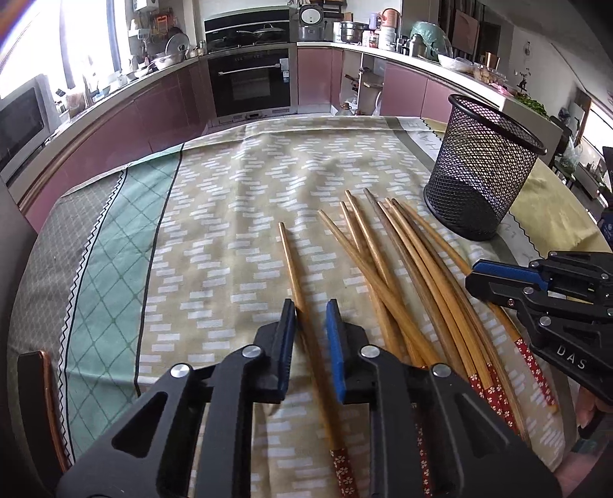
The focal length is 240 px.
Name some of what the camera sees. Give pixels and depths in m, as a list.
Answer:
- patterned cloth (229, 184): 0.203 m
- lone chopstick (297, 283): 0.139 m

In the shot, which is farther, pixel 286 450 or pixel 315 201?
pixel 315 201

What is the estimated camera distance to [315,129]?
0.869ft

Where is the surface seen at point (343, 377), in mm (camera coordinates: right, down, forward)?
(12, 44, 71)

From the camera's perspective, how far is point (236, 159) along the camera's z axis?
22.9 cm

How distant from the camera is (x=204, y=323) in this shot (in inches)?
4.88

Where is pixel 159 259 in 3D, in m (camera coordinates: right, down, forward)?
(-0.113, 0.009, 0.151)

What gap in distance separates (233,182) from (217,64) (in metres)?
2.253

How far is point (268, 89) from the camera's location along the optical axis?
1899 millimetres

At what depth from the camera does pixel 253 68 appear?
5.532 feet

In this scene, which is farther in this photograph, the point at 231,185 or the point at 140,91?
the point at 140,91

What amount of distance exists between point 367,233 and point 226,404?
0.139 meters

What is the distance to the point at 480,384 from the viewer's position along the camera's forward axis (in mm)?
91

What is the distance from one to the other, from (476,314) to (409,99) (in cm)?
119.6

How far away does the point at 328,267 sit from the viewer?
0.150 metres

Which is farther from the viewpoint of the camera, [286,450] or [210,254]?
[210,254]

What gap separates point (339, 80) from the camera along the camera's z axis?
1.767m

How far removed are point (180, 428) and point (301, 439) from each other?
0.066m
